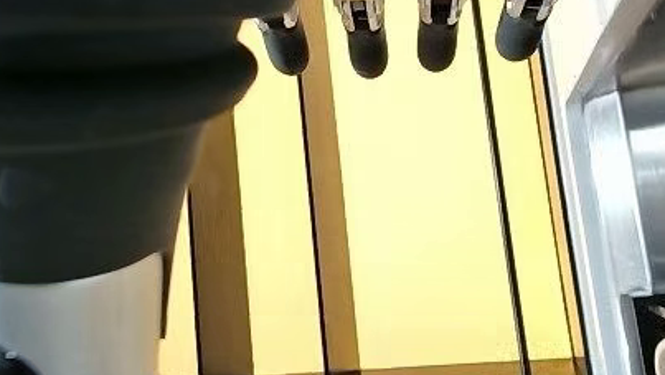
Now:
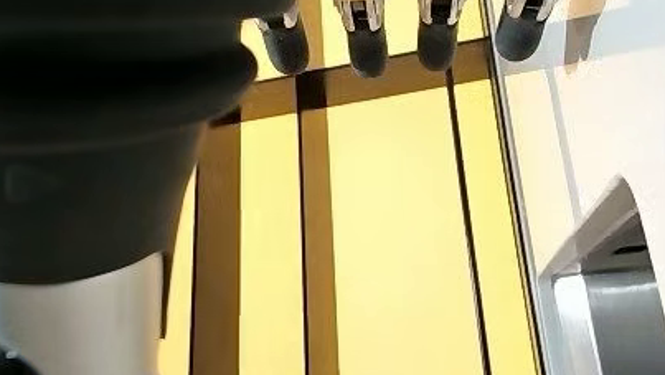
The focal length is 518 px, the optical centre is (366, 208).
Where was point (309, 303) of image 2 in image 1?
[312, 159]
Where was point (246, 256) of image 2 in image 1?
[242, 113]
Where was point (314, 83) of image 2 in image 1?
out of view
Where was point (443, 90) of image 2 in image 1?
out of view
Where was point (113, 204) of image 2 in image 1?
on the gripper
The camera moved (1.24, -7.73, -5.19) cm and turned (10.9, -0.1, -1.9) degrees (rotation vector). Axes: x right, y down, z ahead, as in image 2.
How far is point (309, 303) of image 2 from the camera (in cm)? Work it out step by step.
Match in image 1: (312, 159)
Lens distortion: small
Without the rotation = (312, 159) rotated by (-10.9, 0.1, 1.9) degrees = (313, 256)
Shift in y = 256 - 303 = -47 px
Pixels from centre = 256 - 208 = 48 px
Depth = (focal length * move down - pixels from centre * move ahead) / shift = (518 * (-7.73) - 48 * (-5.19)) / (-47) = (-4004.14 - (-249.12)) / (-47) = -3755.02 / (-47) = 79.9 cm
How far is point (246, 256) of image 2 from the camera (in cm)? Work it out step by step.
Match in image 1: (242, 113)
Lens distortion: small
Without the rotation = (242, 113) rotated by (-10.9, 0.1, 1.9) degrees = (247, 209)
Shift in y = 209 - 256 = -47 px
Pixels from centre = 209 - 208 = 1 px
Depth = (focal length * move down - pixels from centre * move ahead) / shift = (518 * (-7.73) - 1 * (-5.19)) / (-47) = (-4004.14 - (-5.19)) / (-47) = -3998.95 / (-47) = 85.1 cm
